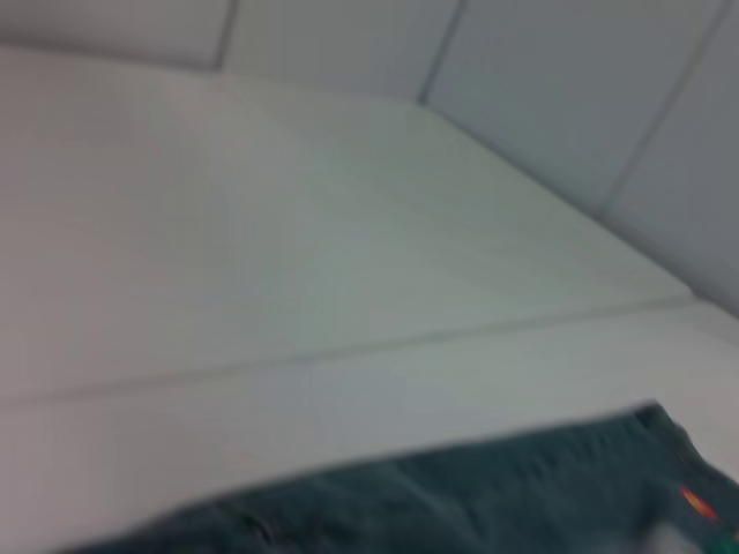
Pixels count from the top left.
Depth comparison between the spot at <597, 119> and the spot at <586, 514>: which is farther?
Answer: I'd go with the spot at <597, 119>.
Depth comparison between the spot at <454, 53> and the spot at <517, 327>: which is farther?
Answer: I'd go with the spot at <454, 53>.
Depth comparison between the spot at <266, 320> and the spot at <405, 180>: which is farther?
Answer: I'd go with the spot at <405, 180>.
